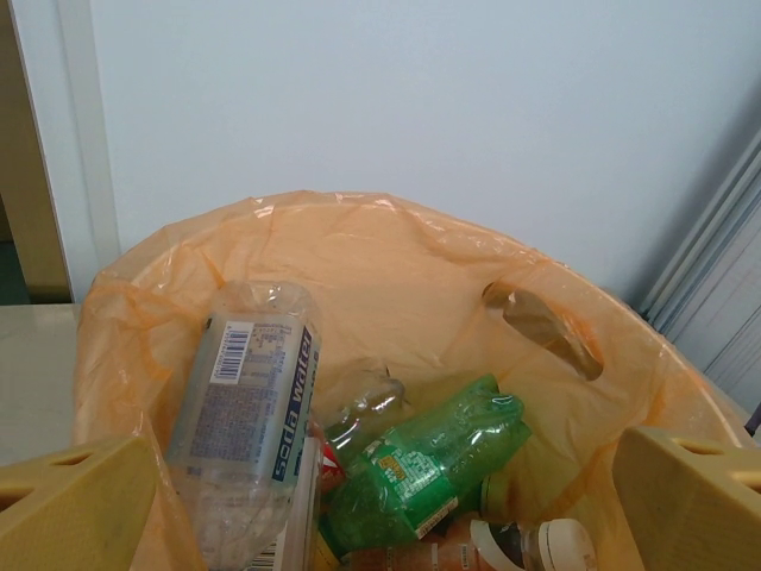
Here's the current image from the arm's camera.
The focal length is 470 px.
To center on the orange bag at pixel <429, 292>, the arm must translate right.
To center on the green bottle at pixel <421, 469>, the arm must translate right.
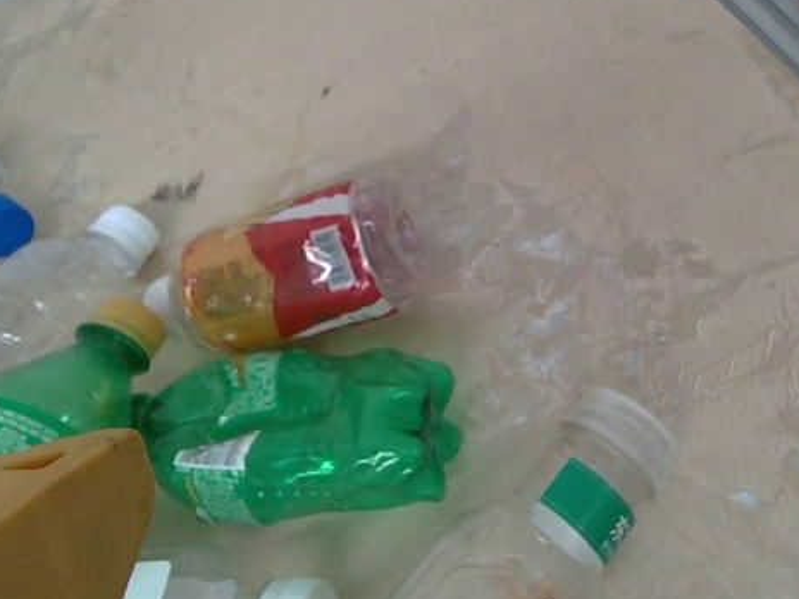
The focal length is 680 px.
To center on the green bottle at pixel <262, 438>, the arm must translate left.
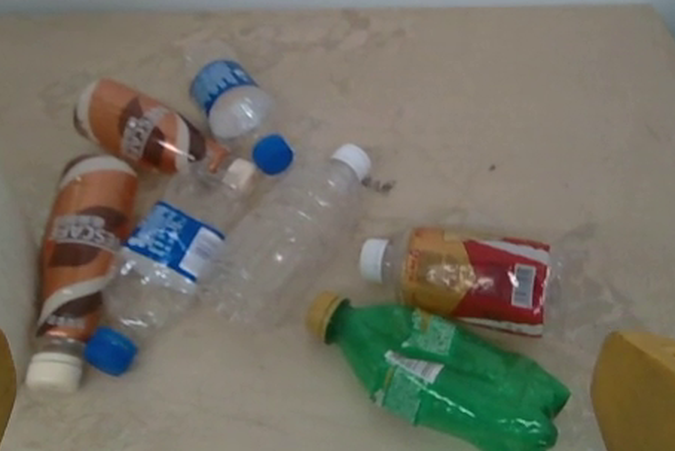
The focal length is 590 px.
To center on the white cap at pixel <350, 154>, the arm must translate right.
